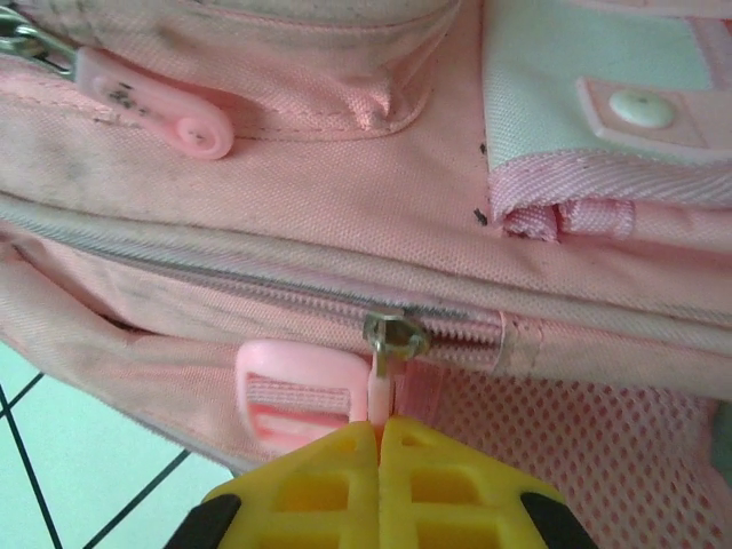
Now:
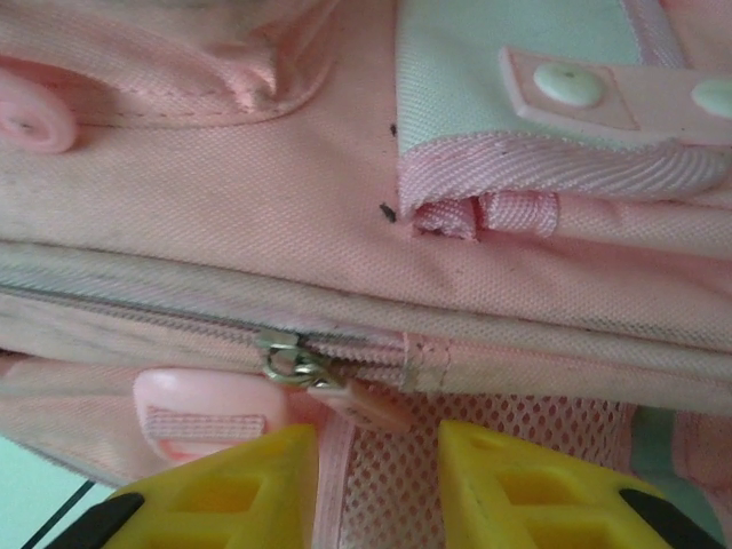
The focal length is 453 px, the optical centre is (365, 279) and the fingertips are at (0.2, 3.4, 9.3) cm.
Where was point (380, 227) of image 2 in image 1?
[474, 228]
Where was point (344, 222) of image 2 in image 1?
[445, 222]
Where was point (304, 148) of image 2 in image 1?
[410, 160]
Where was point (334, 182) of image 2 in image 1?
[435, 189]
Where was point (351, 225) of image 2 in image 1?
[451, 225]
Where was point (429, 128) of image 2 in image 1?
[518, 147]
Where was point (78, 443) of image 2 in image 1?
[179, 412]
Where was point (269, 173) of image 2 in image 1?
[383, 178]
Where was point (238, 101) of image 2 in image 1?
[357, 120]
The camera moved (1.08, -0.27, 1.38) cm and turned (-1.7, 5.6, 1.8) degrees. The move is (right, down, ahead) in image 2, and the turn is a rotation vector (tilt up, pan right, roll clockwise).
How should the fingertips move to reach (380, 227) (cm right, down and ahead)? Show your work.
Same point in image 1: (474, 228)
Lens distortion: small
With the camera's turn undone = (474, 228) rotated by (1.7, -5.6, -1.8) degrees = (427, 213)
Parallax in x = 427 - 380 = 47 px
Pixels from centre = 427 - 365 = 62 px
Depth = (focal length × move right - pixels from centre × move ahead) / parallax = (453 × 1.08 - 62 × 1.38) / 47 = (489.24 - 85.56) / 47 = 403.68 / 47 = 8.6 cm
Right of the camera = (x - centre x) × depth / focal length = (380 - 365) × 8.6 / 453 = 0.3 cm
Down from the camera = (y - centre y) × depth / focal length = (227 - 279) × 8.6 / 453 = -1.0 cm
From the fingertips = (right, down, depth) - fingertips = (0.3, -1.0, 8.6) - (0.2, 3.4, 9.3) = (0.1, -4.4, -0.7) cm
Between the fingers? no
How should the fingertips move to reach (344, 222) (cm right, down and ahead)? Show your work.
Same point in image 1: (445, 222)
Lens distortion: small
With the camera's turn undone = (445, 222) rotated by (1.7, -5.6, -1.8) degrees = (398, 207)
Parallax in x = 398 - 344 = 54 px
Pixels from centre = 398 - 365 = 33 px
Depth = (focal length × move right - pixels from centre × move ahead) / parallax = (453 × 1.08 - 33 × 1.38) / 54 = (489.24 - 45.54) / 54 = 443.7 / 54 = 8.2 cm
Right of the camera = (x - centre x) × depth / focal length = (344 - 365) × 8.2 / 453 = -0.4 cm
Down from the camera = (y - centre y) × depth / focal length = (222 - 279) × 8.2 / 453 = -1.0 cm
From the fingertips = (right, down, depth) - fingertips = (-0.4, -1.0, 8.2) - (0.2, 3.4, 9.3) = (-0.6, -4.4, -1.1) cm
Between the fingers? no
